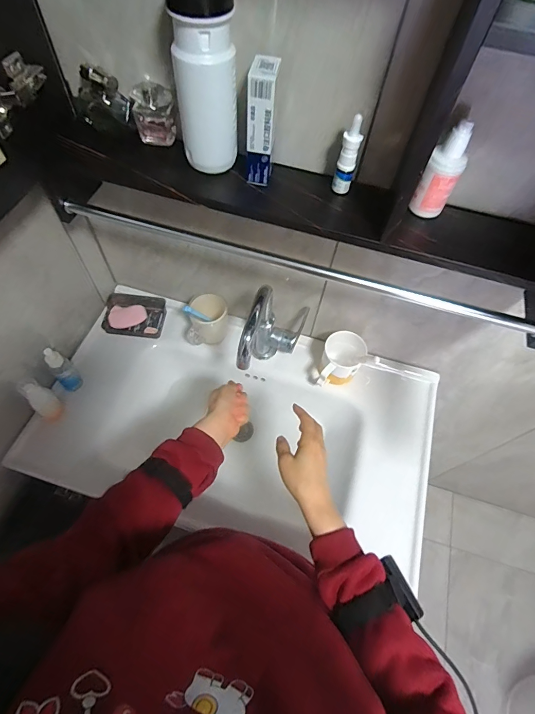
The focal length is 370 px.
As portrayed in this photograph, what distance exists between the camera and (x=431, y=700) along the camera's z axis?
0.339m

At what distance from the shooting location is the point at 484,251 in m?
0.565

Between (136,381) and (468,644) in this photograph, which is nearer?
(136,381)

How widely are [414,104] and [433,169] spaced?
7.3cm

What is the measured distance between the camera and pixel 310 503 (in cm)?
45.8

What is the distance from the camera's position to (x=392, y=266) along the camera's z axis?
0.656 meters

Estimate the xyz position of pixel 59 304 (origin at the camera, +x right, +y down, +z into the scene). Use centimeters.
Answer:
(-42.3, -10.6, 76.3)

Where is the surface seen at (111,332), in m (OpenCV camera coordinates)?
(-0.359, -0.056, 0.864)

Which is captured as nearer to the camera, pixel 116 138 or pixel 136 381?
pixel 116 138

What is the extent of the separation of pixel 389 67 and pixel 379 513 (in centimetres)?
68.9

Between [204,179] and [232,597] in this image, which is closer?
[232,597]

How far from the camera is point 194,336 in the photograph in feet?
2.675

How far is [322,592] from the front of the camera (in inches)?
16.19

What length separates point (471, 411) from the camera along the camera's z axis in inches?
37.58

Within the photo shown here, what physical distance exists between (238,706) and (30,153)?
0.627 metres

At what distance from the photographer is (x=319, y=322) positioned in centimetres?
83.2

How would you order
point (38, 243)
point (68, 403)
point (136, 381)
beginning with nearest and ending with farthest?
point (38, 243), point (68, 403), point (136, 381)

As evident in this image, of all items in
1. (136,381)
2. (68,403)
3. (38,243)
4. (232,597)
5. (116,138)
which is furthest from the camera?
(136,381)

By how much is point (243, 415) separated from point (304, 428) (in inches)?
5.47

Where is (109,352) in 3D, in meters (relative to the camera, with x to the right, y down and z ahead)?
(-0.353, -0.010, 0.836)

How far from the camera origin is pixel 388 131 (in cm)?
46.3

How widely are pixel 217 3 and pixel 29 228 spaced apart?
45.9cm

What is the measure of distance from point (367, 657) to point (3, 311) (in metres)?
0.711
